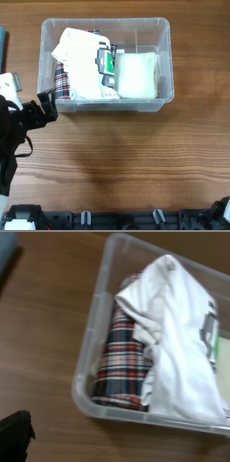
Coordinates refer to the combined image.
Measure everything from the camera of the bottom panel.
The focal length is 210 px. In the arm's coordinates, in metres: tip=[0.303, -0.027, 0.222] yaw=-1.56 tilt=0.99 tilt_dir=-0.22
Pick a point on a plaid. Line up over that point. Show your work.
Plaid: at (123, 360)
Spot straight below the gripper: (76, 446)
Gap right in the picture ≈ 0.037 m
Gap up in the picture ≈ 0.101 m
Picture right, in the arm's axes = (cos(yaw), sin(yaw)) = (cos(-1.56), sin(-1.56)) = (0.011, -1.000)
Picture up, in the arm's axes = (-sin(yaw), cos(yaw)) = (1.000, 0.011)
Move = gap right * picture right + gap up * picture up = 0.037 * (0.011, -1.000) + 0.101 * (1.000, 0.011) = (0.101, -0.036) m
Target = tip + move = (0.303, -0.027) + (0.101, -0.036) = (0.404, -0.063) m
Distance to move = sqrt(0.101^2 + (-0.036)^2) = 0.107 m
Lined up before the move (within 0.02 m)? 0.107 >= 0.02, so no
